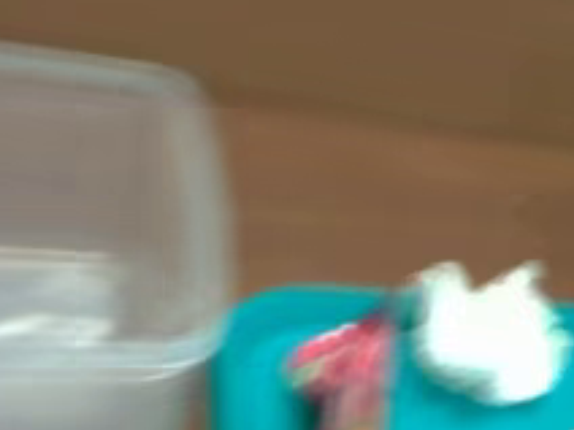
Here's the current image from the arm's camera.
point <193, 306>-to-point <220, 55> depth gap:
35.9 centimetres
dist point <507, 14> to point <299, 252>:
26.9 centimetres
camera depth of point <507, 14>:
62.4 centimetres
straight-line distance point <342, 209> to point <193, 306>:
27.3 centimetres
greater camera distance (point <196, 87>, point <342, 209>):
Point <196, 87>
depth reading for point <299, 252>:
48.1 centimetres
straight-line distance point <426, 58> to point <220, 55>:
14.8 centimetres
